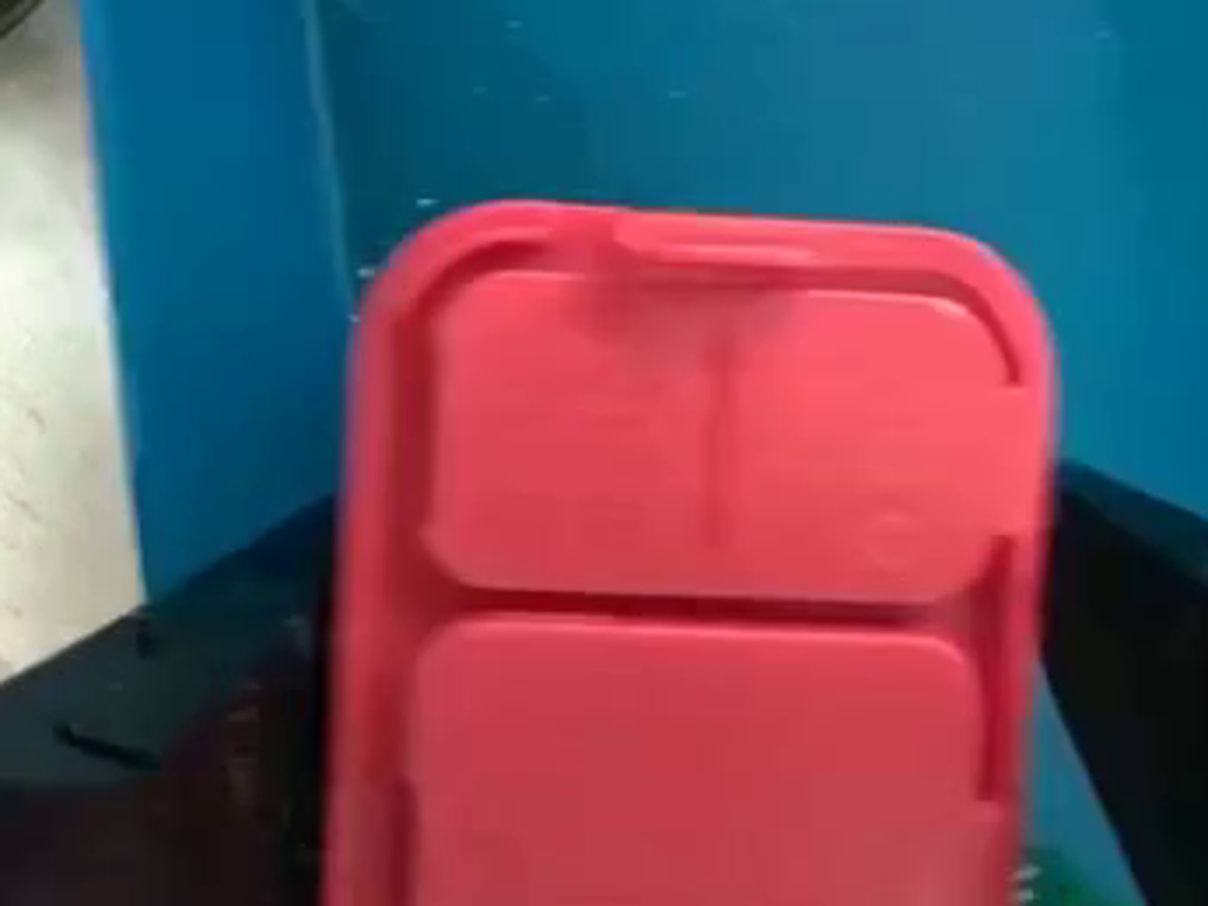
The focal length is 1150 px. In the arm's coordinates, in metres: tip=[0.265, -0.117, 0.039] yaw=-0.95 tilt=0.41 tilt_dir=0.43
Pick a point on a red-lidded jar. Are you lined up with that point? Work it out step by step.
Red-lidded jar: at (695, 585)
Where the gripper would land: (745, 530)
Offset right in the image: about -0.009 m
Offset up in the image: about 0.001 m
Image right, in the arm's axes = (cos(yaw), sin(yaw)) = (cos(-0.95), sin(-0.95)) = (0.582, -0.813)
Image up, in the arm's axes = (-sin(yaw), cos(yaw)) = (0.813, 0.582)
Move = offset right * image right + offset up * image up = -0.009 * (0.582, -0.813) + 0.001 * (0.813, 0.582) = (-0.004, 0.008) m
Target = tip + move = (0.265, -0.117) + (-0.004, 0.008) = (0.261, -0.109) m
Distance to move = sqrt((-0.004)^2 + 0.008^2) = 0.009 m
Lined up (within 0.02 m)? 0.009 < 0.02, so yes
